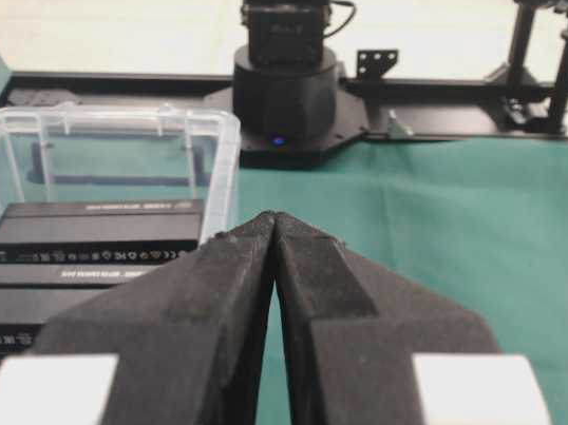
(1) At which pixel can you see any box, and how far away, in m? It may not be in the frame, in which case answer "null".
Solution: (99, 231), 0.490 m
